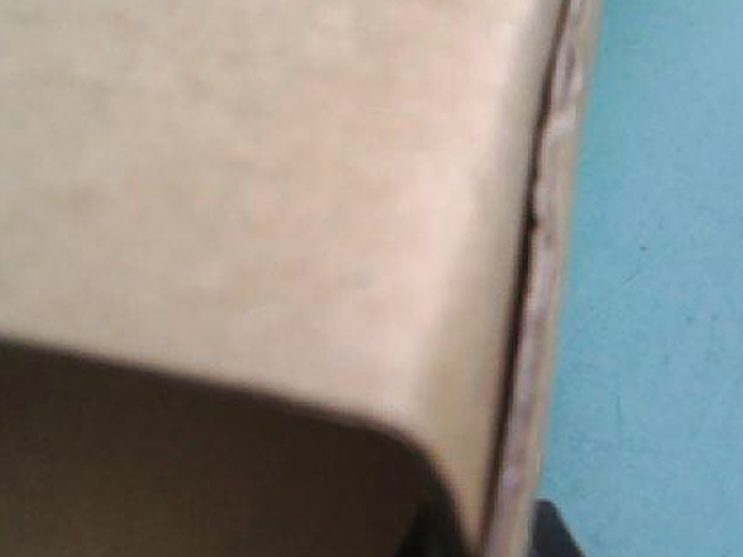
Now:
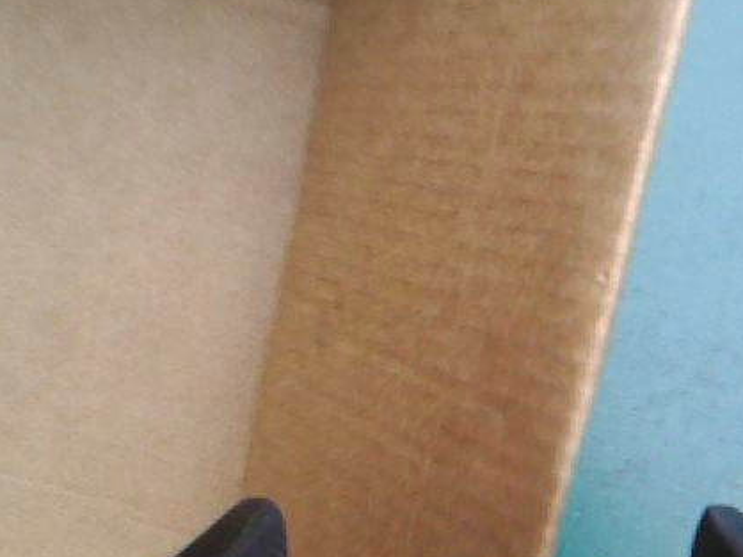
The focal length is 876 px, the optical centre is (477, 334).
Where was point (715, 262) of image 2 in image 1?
out of view
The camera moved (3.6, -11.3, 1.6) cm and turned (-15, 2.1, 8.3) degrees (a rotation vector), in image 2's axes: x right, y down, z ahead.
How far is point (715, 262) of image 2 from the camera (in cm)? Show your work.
Match in image 1: out of view, so can't triangulate
Depth by eye ≈ 24.5 cm
